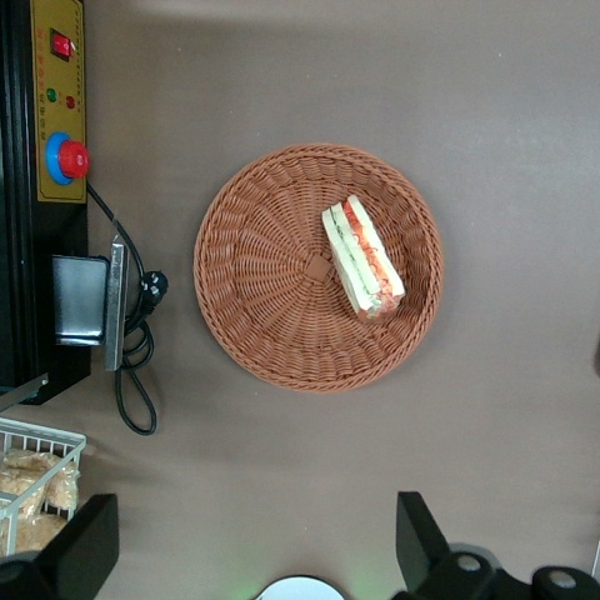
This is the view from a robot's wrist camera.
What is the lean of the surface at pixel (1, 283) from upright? 86 deg
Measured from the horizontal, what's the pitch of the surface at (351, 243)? 42 deg
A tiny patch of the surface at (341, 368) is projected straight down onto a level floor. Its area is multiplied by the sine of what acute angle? 48 deg
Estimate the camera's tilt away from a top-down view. 11 deg
